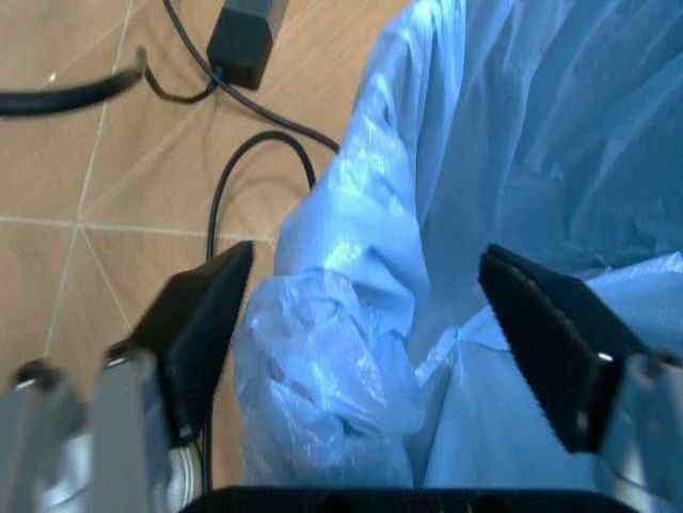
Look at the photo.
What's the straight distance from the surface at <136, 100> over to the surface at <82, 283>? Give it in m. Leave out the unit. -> 0.156
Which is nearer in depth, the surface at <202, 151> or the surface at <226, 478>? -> surface at <226, 478>
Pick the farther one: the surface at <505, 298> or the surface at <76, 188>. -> surface at <76, 188>
